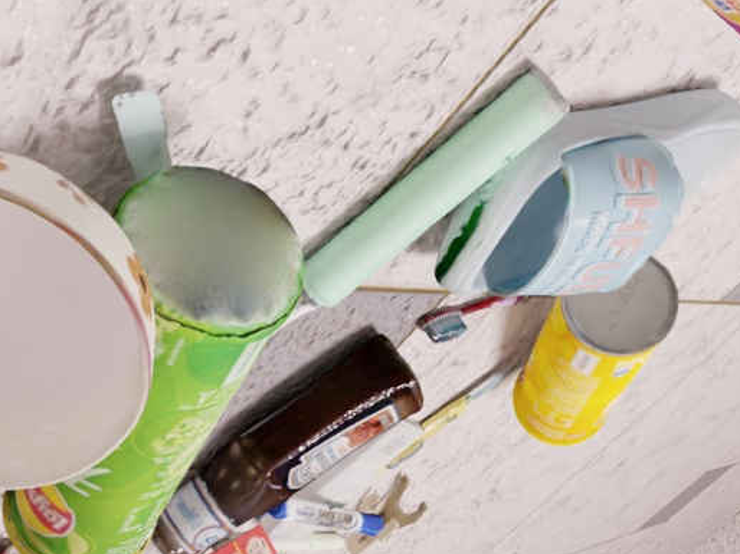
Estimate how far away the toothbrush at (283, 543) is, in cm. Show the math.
Opposite edges: (233, 536), (345, 546)
Actual span across the line of sight ~ 8.2 cm
Apparent span = sqrt((345 - 233)**2 + (546 - 536)**2) = 112 px
Focal length ~ 1320 px
Depth = focal length * actual span / apparent span = 1320 * 8.2 / 112 = 96.6 cm
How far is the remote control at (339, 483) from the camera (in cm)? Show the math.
Opposite edges: (269, 532), (426, 429)
Actual span across the line of sight ~ 12.8 cm
Apparent span = sqrt((426 - 269)**2 + (532 - 429)**2) = 188 px
Depth = focal length * actual span / apparent span = 1320 * 12.8 / 188 = 89.9 cm
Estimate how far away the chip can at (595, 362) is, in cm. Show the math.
Opposite edges: (655, 259), (529, 433)
Actual span across the line of sight ~ 14.2 cm
Apparent span = sqrt((655 - 529)**2 + (433 - 259)**2) = 215 px
Depth = focal length * actual span / apparent span = 1320 * 14.2 / 215 = 87.2 cm
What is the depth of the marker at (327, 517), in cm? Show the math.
Opposite edges: (274, 508), (382, 529)
Actual span across the line of sight ~ 7.3 cm
Apparent span = sqrt((382 - 274)**2 + (529 - 508)**2) = 110 px
Depth = focal length * actual span / apparent span = 1320 * 7.3 / 110 = 87.6 cm
